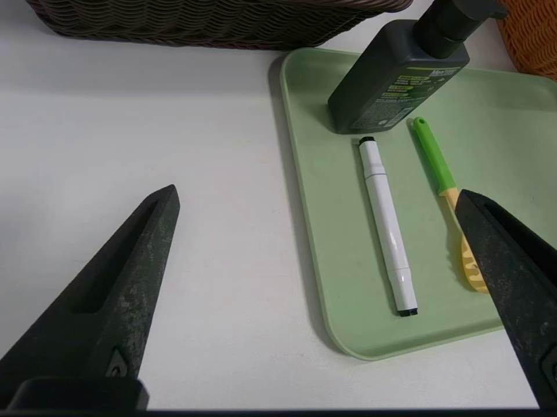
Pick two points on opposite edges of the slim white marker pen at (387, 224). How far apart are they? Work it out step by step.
Real span ~ 15.2 cm
Endpoints: (366, 136), (409, 315)
Span in pixels = sqrt((409 - 366)**2 + (315 - 136)**2) = 184 px
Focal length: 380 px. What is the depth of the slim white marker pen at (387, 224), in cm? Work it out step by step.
Distance = focal length * real span / span in pixels = 380 * 15.2 / 184 = 31.4 cm
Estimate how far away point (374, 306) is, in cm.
29.1
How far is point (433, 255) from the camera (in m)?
0.33
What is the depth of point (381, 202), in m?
0.31
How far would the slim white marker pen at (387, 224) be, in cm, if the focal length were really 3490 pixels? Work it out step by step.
Distance = focal length * real span / span in pixels = 3490 * 15.2 / 184 = 288.3 cm
